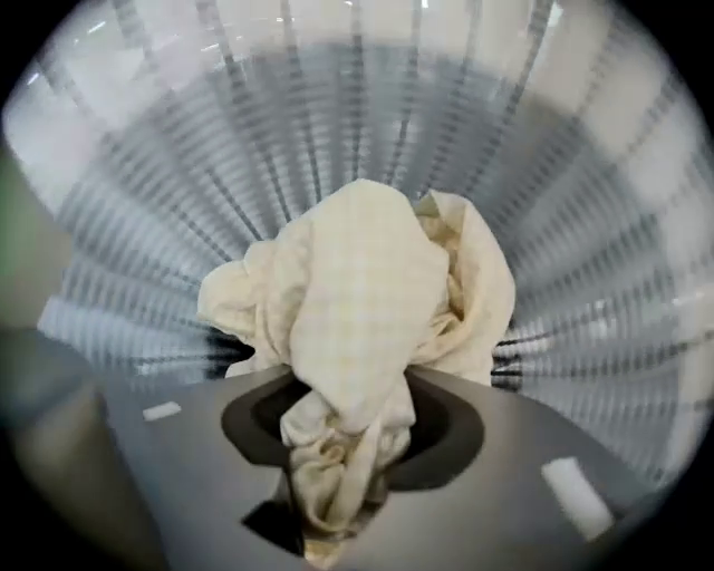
Query: Going by depth from the camera, is the spot at pixel 257,151 the nearer one relative to the spot at pixel 404,190?
Result: Yes
Query: does the spot at pixel 336,182 sit closer to the lens than the spot at pixel 412,144 does
Result: No
Query: Checking: how far is the spot at pixel 272,147 from my camera right now in cm?
Result: 9.7 centimeters
Query: distance camera the spot at pixel 291,142
In cm, please.
Result: 10.0 centimeters
Query: How far does the camera sit from the spot at pixel 460,192 in cm?
Result: 12.8 centimeters
Query: Measure how far the spot at pixel 460,192 and the spot at pixel 257,151 are from each other. In cm, please.
Result: 17.0 centimeters
Query: How far from the spot at pixel 412,144 is the spot at pixel 404,190 in cm?
Result: 4.3 centimeters
